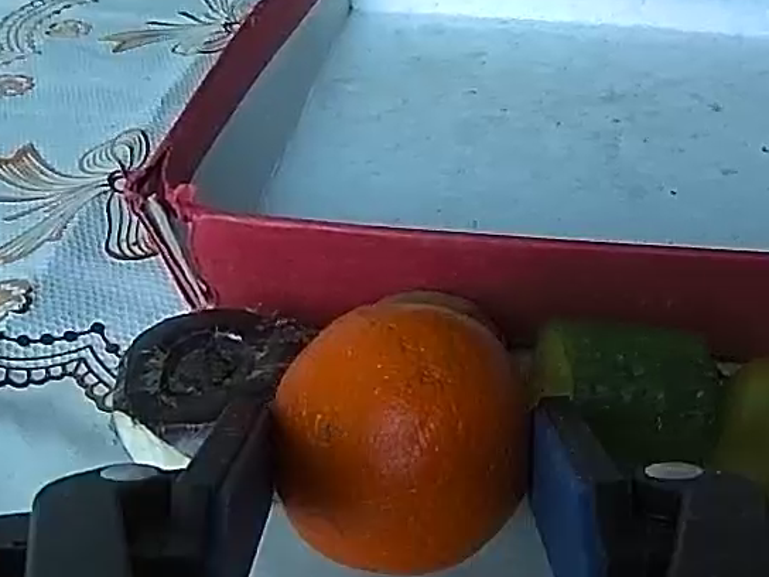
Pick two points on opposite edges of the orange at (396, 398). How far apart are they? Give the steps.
Physical size ≈ 4.0 cm
Endpoints: (392, 302), (406, 573)
Size in pixels = √((406 − 392)² + (573 − 302)²) = 271 px
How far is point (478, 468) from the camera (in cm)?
14.1
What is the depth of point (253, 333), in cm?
20.0
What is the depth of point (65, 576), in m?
0.080
